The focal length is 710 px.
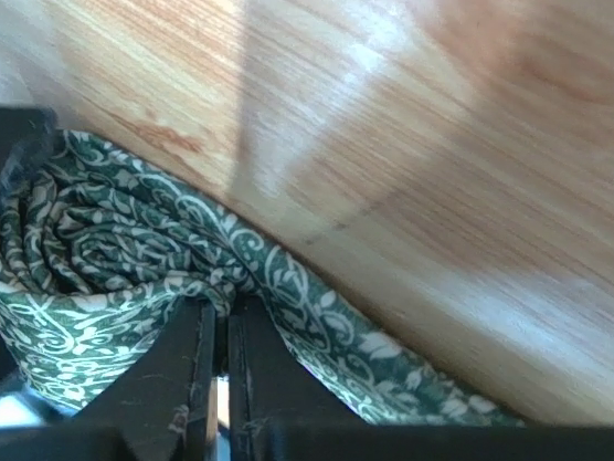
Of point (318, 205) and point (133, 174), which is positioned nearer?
point (318, 205)

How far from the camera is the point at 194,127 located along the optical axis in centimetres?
11.6

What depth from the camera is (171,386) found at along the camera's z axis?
0.297ft

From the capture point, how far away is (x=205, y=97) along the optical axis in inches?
4.21

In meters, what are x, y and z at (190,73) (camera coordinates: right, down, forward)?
(-0.017, -0.023, 0.104)

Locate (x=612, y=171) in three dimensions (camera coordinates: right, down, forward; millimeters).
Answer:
(30, -6, 73)

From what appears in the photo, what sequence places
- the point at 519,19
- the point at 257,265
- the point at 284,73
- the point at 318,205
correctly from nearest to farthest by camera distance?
the point at 519,19 → the point at 284,73 → the point at 318,205 → the point at 257,265

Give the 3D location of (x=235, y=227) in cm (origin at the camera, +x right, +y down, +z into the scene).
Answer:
(-1.3, -0.1, 13.1)

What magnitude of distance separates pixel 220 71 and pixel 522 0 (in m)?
0.047

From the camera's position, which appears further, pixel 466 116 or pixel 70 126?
pixel 70 126

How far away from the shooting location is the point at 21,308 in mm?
131

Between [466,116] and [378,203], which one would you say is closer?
[466,116]

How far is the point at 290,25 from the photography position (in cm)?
8.3

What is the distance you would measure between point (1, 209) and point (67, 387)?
41 mm

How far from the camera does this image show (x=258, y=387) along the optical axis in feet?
0.297

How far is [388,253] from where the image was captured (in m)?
0.111

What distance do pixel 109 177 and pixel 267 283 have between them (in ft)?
0.132

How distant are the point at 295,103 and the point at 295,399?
0.038 meters

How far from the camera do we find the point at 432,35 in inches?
2.85

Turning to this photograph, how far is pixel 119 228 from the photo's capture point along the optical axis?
0.461 ft

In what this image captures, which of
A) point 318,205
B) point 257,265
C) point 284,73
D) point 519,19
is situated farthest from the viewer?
point 257,265

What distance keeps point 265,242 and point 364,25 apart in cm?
5.9

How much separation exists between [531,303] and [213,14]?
0.185 ft
